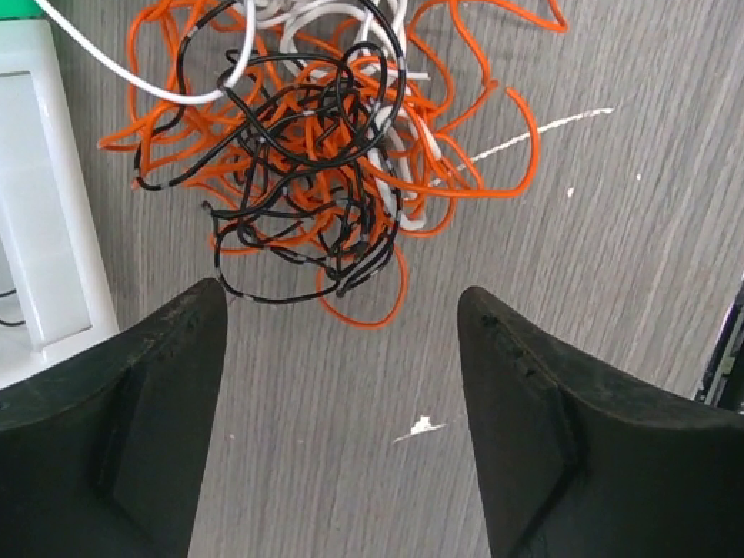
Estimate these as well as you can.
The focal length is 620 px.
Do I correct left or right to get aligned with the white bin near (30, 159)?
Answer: Left.
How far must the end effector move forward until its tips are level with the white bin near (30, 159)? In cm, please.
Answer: 6.0 cm.
